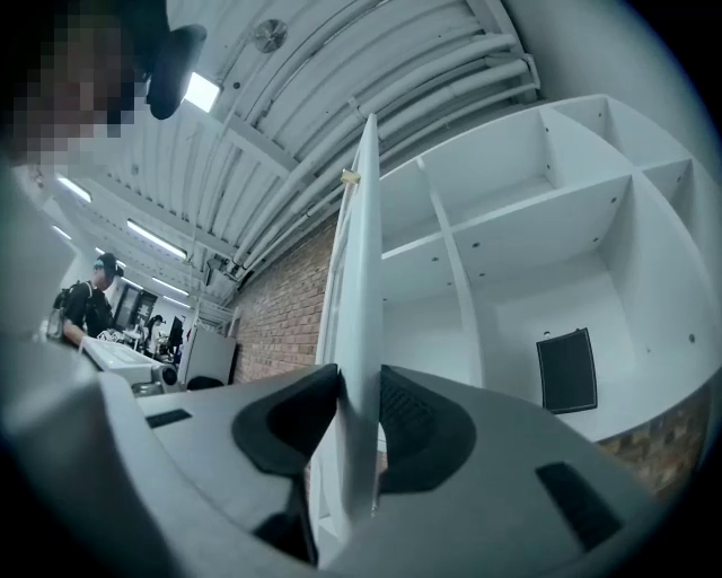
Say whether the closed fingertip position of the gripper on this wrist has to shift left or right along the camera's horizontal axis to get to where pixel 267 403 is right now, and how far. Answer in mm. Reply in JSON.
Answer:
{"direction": "left", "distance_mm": 28}

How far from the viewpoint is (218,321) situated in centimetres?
275.7

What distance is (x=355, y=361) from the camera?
0.094 m

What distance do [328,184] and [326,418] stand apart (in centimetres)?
134.7

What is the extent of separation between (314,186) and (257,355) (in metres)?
1.479

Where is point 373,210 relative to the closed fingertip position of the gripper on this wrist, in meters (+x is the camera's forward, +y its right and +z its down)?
(0.019, 0.017, -0.111)

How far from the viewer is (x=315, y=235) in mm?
1456

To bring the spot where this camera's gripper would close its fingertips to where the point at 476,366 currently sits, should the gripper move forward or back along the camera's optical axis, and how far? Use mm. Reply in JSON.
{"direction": "forward", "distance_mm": 55}

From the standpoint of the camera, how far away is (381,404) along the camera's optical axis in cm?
9.1

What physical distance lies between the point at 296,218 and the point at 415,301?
1363 mm

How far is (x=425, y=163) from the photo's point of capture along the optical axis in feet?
1.361

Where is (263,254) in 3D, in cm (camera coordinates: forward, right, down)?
(184.4, -115.2, -35.5)

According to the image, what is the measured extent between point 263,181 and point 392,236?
5.267 feet

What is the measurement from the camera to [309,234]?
1.559m

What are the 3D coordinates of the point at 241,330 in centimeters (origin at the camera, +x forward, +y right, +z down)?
(195.7, -157.6, 60.8)

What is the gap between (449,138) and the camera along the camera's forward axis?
78.7cm

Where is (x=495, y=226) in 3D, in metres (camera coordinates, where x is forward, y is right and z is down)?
(0.229, 0.223, -0.096)

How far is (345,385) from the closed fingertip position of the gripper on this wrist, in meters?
0.015

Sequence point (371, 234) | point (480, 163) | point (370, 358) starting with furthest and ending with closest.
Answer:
point (480, 163) > point (371, 234) > point (370, 358)

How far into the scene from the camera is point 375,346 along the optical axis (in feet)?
0.320

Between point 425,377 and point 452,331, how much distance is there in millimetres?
381

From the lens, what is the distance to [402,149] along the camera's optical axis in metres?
0.871

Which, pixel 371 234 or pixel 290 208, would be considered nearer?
pixel 371 234

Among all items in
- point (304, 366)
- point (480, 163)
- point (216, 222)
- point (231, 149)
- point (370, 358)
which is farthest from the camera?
point (216, 222)

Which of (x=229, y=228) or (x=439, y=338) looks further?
(x=229, y=228)

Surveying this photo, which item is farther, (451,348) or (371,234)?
(451,348)

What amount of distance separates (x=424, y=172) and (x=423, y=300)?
34.7cm
